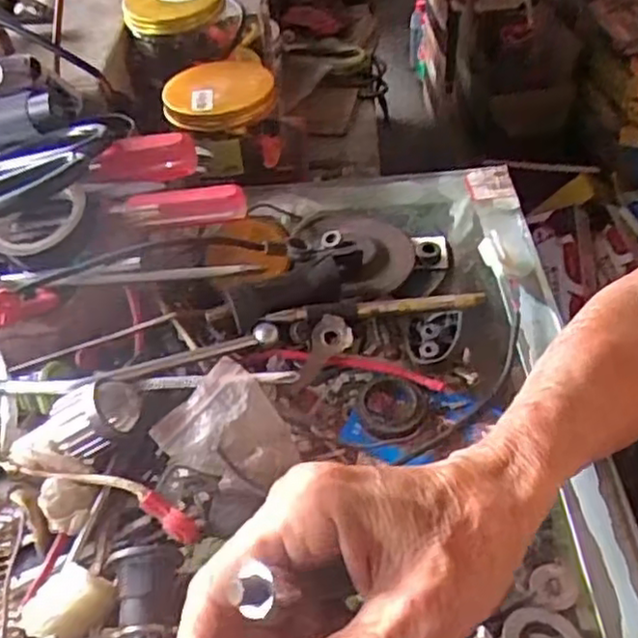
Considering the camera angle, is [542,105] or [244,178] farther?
[542,105]

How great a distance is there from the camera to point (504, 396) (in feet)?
1.217

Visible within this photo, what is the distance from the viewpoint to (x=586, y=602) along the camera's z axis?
0.300 meters

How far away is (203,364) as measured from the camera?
366mm

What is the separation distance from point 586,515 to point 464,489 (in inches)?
5.12

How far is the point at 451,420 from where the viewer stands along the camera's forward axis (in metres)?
0.364

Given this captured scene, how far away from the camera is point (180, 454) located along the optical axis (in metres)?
0.318

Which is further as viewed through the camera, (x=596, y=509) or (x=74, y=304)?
(x=74, y=304)

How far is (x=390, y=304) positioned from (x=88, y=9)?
1.315 feet

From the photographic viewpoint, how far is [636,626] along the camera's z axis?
0.972ft

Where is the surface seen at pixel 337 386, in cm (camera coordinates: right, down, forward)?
(1.0, 3.8, 38.8)

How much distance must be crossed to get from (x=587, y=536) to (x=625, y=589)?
0.086 feet

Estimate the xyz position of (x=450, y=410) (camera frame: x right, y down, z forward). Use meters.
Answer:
(0.070, 0.049, 0.368)

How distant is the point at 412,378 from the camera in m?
0.376

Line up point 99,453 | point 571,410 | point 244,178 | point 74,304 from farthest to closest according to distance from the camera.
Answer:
point 244,178 > point 74,304 > point 99,453 > point 571,410

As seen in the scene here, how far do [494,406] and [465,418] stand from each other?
0.018m

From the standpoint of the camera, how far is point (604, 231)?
1.393 metres

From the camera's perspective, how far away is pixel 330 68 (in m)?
0.844

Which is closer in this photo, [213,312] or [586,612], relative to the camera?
[586,612]

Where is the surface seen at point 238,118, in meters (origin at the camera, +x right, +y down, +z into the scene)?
(-0.058, -0.145, 0.497)

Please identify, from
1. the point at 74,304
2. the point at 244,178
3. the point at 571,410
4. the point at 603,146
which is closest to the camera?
the point at 571,410

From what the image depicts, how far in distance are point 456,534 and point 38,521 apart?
0.627ft

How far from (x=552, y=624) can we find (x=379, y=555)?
4.89 inches
